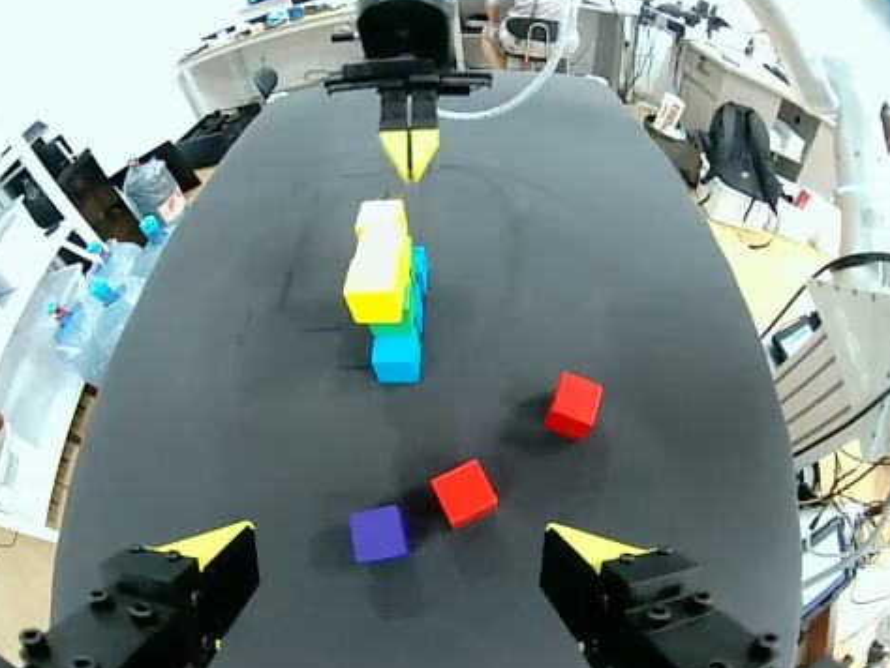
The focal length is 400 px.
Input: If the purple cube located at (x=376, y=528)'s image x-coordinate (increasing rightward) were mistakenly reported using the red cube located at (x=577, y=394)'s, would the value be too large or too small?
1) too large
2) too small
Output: 1)
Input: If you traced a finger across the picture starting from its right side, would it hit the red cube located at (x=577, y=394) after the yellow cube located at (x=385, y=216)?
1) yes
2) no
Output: 2)
